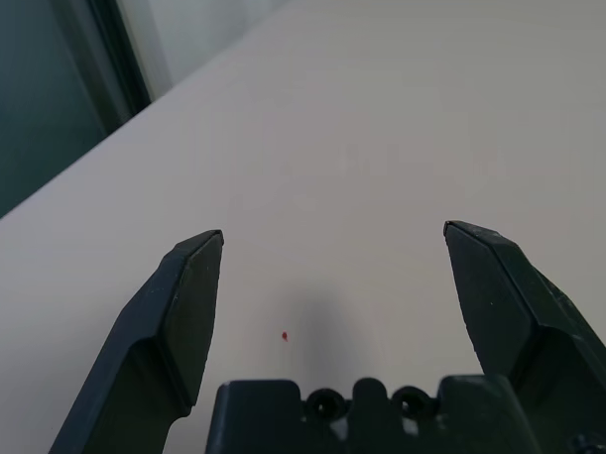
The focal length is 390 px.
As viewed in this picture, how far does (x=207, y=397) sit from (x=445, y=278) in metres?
0.132

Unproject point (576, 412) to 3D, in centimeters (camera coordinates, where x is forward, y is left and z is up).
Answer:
(6.9, -4.9, -3.3)

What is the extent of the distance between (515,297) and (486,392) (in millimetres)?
29

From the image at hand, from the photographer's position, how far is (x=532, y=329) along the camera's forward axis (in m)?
0.076

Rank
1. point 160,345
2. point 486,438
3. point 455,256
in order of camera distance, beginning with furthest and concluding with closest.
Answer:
point 455,256 → point 160,345 → point 486,438

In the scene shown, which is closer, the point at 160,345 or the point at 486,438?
the point at 486,438

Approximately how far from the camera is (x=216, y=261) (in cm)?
11.7

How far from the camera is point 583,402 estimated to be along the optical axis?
0.068 meters

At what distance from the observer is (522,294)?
0.267 feet

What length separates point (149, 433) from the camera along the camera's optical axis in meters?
0.077

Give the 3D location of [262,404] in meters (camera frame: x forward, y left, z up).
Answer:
(0.061, 0.006, -0.028)

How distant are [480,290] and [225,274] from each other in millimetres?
151

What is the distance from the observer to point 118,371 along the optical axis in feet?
0.228

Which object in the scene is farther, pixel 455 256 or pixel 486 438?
pixel 455 256

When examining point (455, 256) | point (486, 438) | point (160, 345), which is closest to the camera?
point (486, 438)

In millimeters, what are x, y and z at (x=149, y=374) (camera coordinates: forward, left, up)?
(78, 31, -29)

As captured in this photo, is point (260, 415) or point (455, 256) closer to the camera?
point (260, 415)

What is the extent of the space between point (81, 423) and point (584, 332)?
0.293 ft

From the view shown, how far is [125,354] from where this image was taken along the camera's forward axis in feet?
0.236

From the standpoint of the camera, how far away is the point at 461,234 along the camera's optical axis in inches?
4.37

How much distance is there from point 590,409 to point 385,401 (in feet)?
0.123

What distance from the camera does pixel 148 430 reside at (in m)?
0.077
